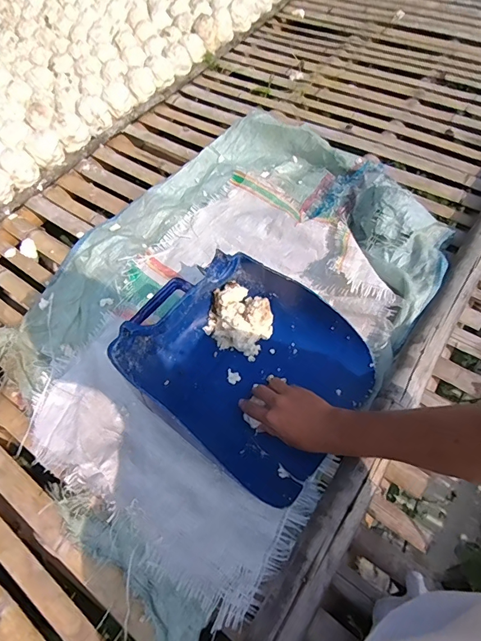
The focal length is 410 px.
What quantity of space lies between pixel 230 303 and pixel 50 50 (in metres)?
1.051

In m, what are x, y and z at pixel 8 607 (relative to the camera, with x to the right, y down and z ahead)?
(-0.312, 0.386, 0.558)

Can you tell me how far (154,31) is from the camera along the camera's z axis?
1251 millimetres

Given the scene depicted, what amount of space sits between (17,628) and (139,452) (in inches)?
10.23

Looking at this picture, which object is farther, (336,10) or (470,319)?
(336,10)

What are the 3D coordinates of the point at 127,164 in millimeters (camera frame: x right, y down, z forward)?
(-286, -396, 1053)

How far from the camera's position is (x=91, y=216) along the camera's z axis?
971 mm

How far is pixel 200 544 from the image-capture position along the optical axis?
56.0cm

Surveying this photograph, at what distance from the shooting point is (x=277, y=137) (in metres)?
0.987

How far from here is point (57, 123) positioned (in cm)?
102.4

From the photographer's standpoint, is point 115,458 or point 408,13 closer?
point 115,458

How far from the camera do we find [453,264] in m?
0.730

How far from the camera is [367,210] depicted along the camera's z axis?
2.708ft

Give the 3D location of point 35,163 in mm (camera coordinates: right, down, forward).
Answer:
(-496, -382, 1003)

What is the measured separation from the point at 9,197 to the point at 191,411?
27.30 inches

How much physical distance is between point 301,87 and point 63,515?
117.9 centimetres

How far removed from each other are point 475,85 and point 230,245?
84.0cm

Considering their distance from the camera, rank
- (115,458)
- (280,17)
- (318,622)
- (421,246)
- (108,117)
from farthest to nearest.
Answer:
1. (280,17)
2. (108,117)
3. (421,246)
4. (115,458)
5. (318,622)

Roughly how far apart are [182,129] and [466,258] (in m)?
0.802

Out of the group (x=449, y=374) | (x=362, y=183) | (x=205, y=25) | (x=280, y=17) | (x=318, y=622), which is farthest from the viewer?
(x=280, y=17)

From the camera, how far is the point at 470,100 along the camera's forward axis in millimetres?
1077

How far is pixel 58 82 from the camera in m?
1.139
